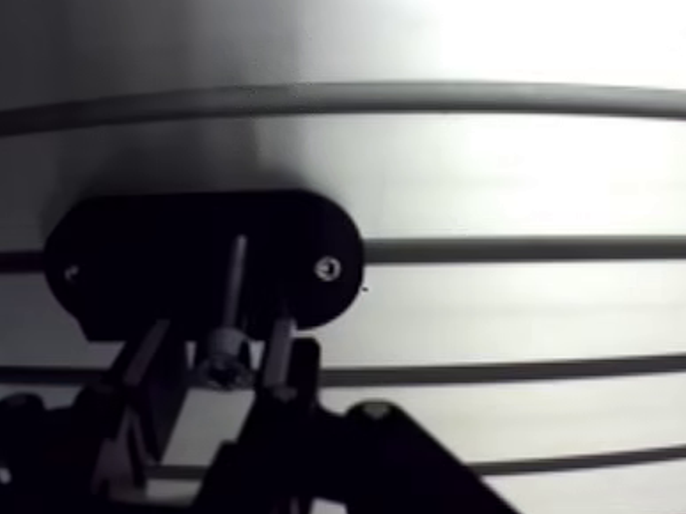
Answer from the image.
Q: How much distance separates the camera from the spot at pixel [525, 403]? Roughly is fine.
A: around 24 centimetres
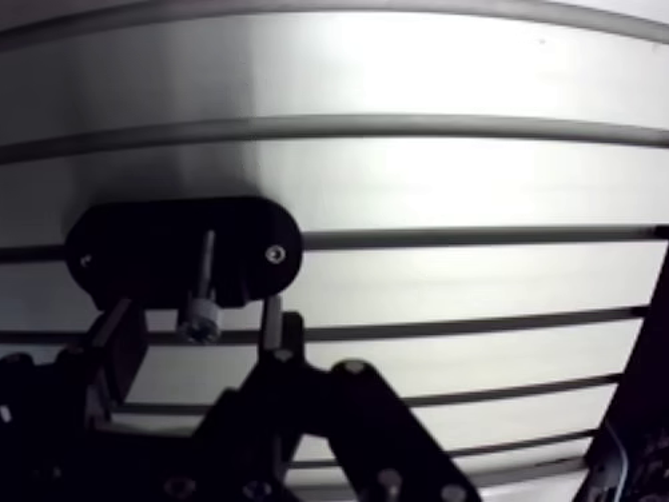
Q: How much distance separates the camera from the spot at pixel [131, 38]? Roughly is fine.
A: around 17 centimetres
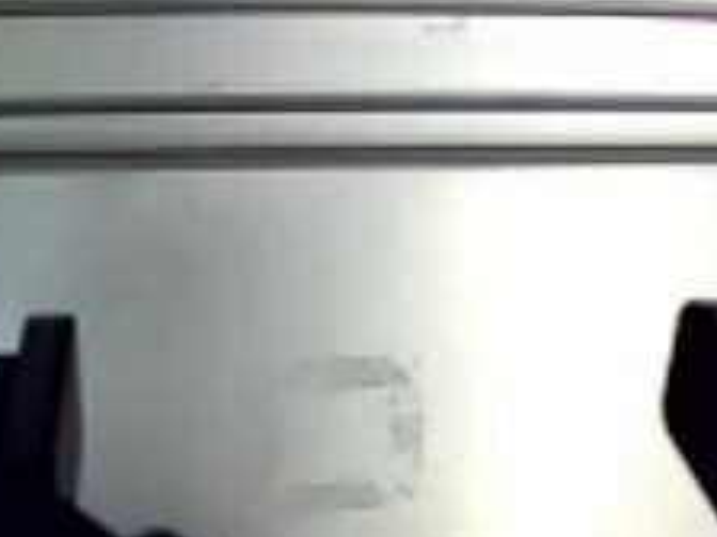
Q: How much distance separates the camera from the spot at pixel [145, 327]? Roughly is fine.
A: around 63 centimetres
